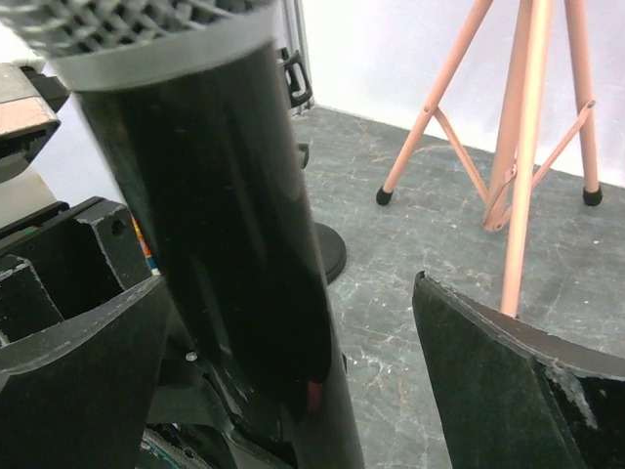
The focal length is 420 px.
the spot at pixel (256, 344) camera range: 0.097 m.
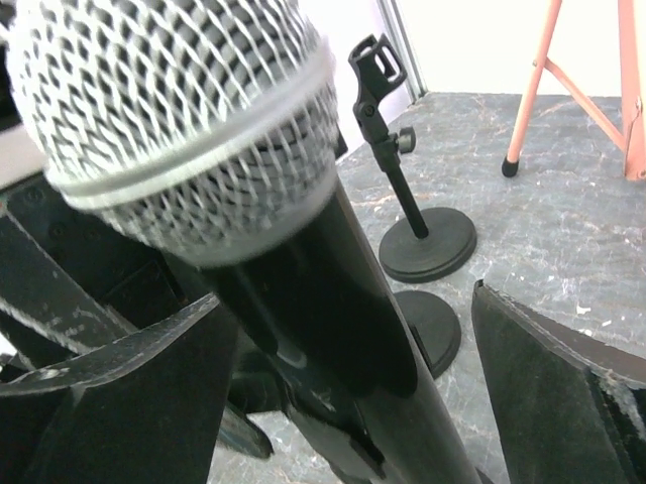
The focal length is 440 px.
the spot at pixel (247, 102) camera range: 0.062 m.
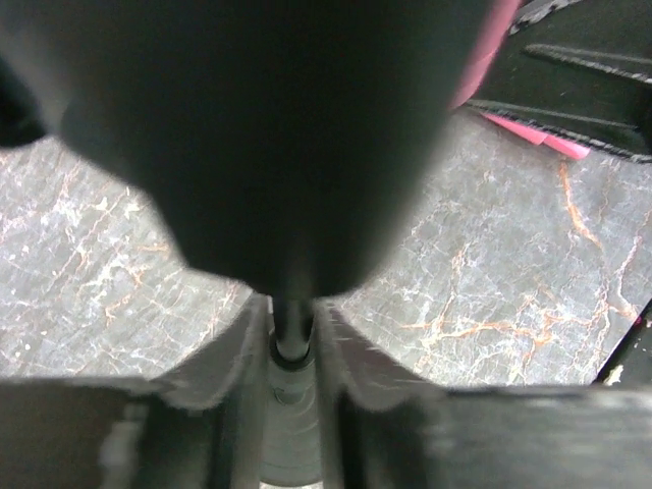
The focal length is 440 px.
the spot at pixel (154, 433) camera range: 0.035 m.
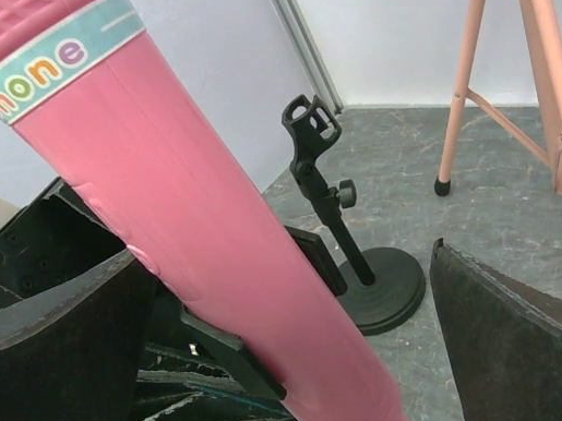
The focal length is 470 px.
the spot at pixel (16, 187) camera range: 0.643 m.
